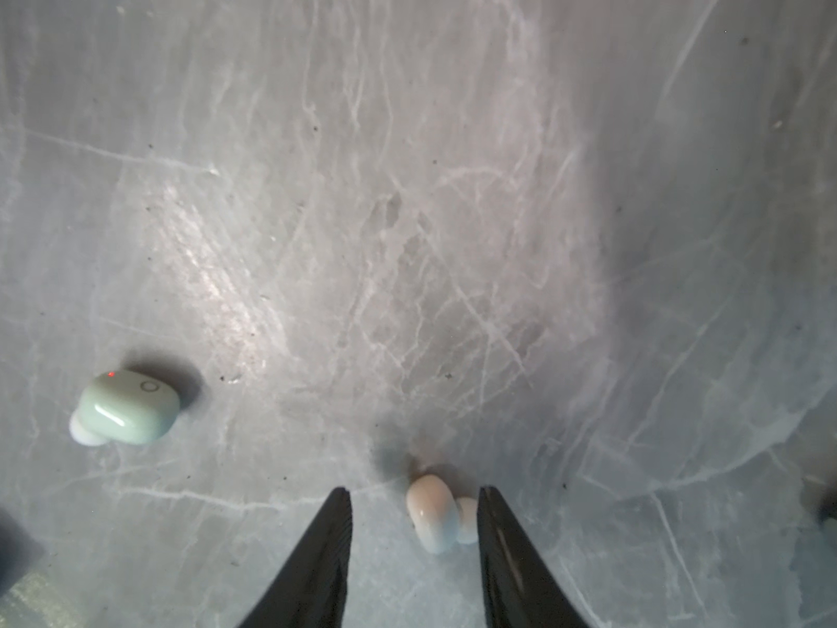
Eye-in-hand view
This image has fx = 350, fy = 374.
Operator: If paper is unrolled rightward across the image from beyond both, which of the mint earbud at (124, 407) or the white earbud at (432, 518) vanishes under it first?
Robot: The mint earbud
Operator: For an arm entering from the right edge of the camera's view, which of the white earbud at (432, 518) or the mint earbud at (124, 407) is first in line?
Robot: The white earbud
